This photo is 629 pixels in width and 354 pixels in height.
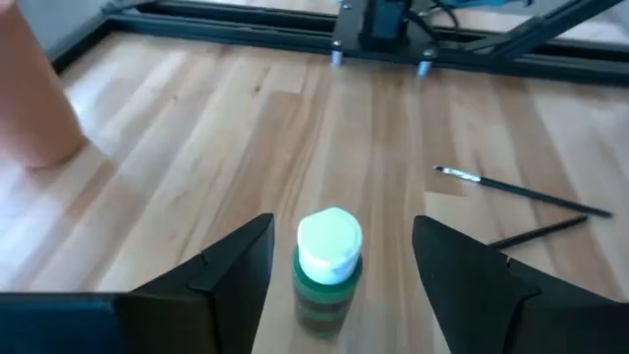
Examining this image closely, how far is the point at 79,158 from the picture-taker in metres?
0.28

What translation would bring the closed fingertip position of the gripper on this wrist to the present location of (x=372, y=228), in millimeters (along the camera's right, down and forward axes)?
(34, 19, 138)

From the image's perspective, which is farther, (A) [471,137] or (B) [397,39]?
(B) [397,39]

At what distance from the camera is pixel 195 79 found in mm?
368

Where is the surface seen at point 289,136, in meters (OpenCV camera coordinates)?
(-0.026, -0.042, 0.310)

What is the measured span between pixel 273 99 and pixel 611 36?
0.49 m

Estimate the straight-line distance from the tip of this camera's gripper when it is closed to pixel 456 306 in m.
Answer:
0.04

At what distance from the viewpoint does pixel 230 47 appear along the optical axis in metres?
0.41

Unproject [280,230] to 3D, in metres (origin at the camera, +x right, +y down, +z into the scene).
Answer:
(-0.028, 0.039, 0.244)

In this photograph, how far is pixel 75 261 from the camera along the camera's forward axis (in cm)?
22.3

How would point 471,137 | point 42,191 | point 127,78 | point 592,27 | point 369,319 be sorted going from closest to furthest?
point 369,319, point 42,191, point 471,137, point 127,78, point 592,27

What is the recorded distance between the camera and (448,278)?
3.21 inches

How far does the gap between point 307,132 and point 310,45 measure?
155mm

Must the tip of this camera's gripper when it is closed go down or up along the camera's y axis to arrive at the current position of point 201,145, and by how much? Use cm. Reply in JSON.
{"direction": "up", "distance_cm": 5.2}

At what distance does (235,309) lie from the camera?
70 mm

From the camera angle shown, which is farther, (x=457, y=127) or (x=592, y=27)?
(x=592, y=27)

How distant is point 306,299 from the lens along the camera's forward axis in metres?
0.15

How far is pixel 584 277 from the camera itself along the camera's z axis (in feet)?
0.74

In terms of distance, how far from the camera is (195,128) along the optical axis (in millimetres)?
314

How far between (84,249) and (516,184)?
352mm

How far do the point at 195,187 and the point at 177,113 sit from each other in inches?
4.09

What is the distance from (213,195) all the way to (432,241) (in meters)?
0.21

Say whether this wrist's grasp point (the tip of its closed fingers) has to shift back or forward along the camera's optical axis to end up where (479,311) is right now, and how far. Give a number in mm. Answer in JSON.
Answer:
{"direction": "back", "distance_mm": 40}

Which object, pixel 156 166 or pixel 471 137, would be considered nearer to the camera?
pixel 156 166

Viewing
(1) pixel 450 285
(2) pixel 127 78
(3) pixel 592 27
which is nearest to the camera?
(1) pixel 450 285

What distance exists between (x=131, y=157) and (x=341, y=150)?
0.631 ft

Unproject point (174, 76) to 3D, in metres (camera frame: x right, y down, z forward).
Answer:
(-0.166, -0.121, 0.370)
